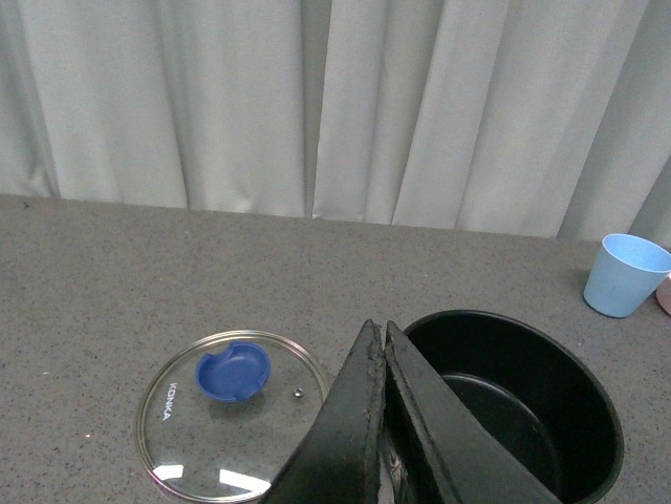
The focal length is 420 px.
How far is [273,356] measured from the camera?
1.402 ft

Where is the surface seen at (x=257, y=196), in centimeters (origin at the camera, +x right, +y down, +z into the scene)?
(-11.9, -9.5, 64.1)

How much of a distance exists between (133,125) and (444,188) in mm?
451

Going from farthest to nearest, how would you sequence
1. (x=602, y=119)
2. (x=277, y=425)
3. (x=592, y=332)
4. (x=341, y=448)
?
1. (x=602, y=119)
2. (x=592, y=332)
3. (x=277, y=425)
4. (x=341, y=448)

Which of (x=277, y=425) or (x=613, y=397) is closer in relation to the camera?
(x=277, y=425)

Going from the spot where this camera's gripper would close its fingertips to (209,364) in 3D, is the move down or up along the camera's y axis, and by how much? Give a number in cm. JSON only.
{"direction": "down", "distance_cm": 7.2}

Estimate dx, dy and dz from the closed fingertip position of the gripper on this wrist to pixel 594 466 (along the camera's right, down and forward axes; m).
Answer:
(0.177, 0.131, 0.197)

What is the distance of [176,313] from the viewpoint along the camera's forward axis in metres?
0.470

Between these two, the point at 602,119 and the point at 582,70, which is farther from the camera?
the point at 602,119

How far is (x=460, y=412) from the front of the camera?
69 mm

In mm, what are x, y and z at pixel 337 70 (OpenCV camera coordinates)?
(3, -230, 512)

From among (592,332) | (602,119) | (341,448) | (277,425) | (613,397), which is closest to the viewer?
(341,448)

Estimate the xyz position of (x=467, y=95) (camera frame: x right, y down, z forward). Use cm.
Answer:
(16.9, -20.9, 53.1)

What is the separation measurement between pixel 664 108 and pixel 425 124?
1.046 feet

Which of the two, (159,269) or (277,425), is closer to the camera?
(277,425)

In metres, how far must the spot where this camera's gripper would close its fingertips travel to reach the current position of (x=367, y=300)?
0.413

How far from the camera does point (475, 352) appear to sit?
0.397 metres

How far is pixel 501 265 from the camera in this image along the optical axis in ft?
1.963

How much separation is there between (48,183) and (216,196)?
0.888 feet

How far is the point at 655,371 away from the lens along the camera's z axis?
0.459 m

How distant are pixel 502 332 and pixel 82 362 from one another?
401 millimetres

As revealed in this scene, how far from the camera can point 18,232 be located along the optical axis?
57.0cm

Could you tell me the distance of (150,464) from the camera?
0.326 metres

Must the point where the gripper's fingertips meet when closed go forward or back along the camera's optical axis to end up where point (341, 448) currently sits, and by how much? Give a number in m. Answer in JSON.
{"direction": "back", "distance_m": 0.040}

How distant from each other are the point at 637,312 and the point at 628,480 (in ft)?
0.861

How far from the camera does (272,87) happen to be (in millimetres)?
542

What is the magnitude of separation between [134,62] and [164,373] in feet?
1.294
